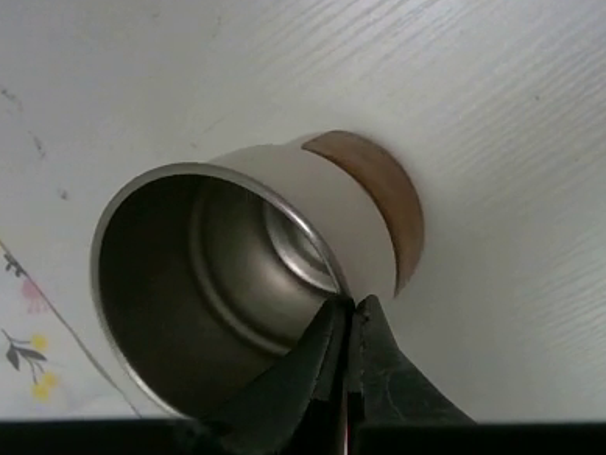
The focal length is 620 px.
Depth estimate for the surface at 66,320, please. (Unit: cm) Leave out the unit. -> 27.8
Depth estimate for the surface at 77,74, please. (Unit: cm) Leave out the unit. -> 24.7
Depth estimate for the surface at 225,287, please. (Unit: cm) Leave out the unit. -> 20.6
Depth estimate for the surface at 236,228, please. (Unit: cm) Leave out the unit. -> 20.9
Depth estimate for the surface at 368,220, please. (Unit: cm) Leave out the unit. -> 18.3
